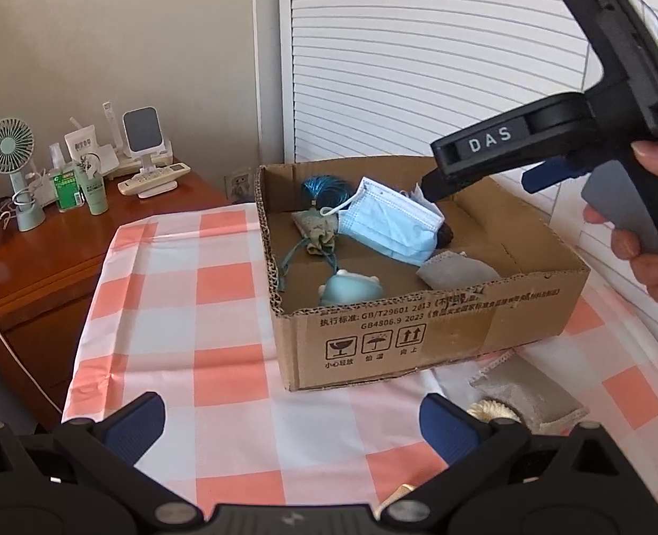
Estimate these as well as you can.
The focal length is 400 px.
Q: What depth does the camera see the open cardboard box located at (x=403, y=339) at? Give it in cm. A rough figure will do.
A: 26
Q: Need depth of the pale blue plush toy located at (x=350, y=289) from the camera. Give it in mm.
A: 276
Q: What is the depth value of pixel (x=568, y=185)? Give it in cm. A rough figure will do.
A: 46
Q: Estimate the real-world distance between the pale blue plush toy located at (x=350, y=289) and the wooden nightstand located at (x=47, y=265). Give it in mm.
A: 479
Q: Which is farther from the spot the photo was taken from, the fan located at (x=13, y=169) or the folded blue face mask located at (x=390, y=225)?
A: fan
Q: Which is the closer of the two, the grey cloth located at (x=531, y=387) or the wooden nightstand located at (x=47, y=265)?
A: grey cloth
